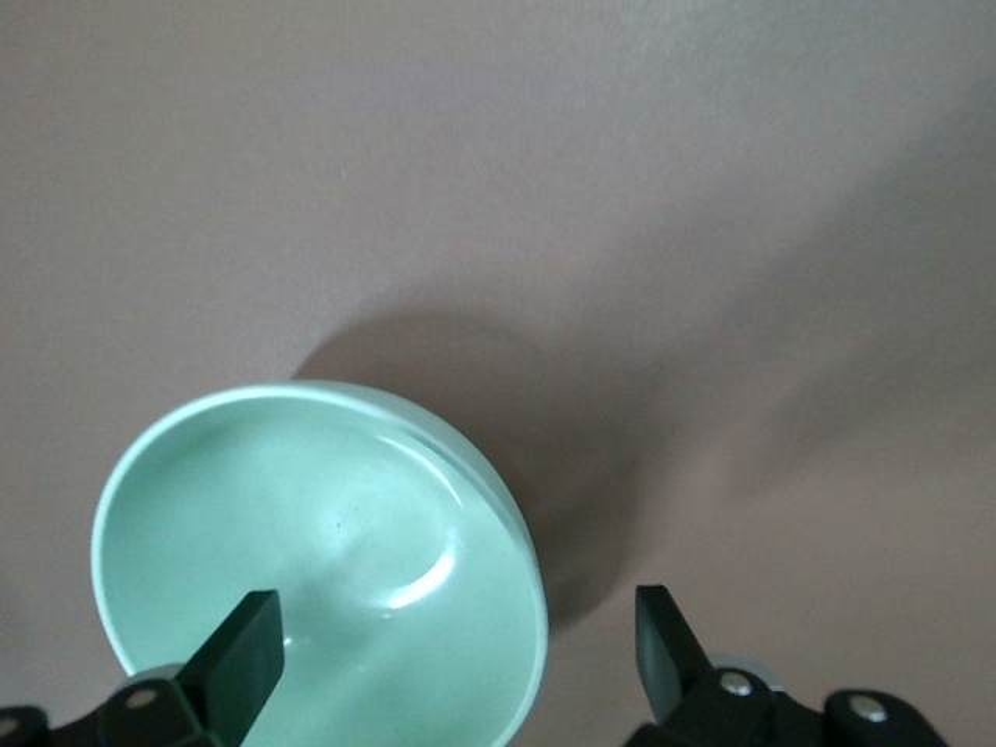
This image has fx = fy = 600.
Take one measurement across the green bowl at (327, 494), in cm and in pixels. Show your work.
True size ≈ 12.5 cm
Edge pixels: (92, 564), (536, 564)
Size in pixels = 536 - 92 = 444 px
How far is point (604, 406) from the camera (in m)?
0.204
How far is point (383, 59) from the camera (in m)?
0.185
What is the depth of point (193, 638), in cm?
18.9
